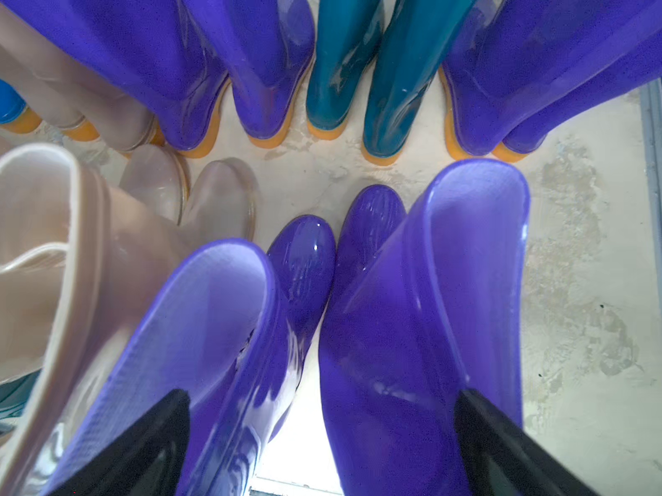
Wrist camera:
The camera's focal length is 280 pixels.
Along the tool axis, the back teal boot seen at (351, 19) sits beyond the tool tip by 220 mm.
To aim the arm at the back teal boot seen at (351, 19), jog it 20 mm to the right and 141 mm up.
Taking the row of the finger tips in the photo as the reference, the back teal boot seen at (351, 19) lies above it.
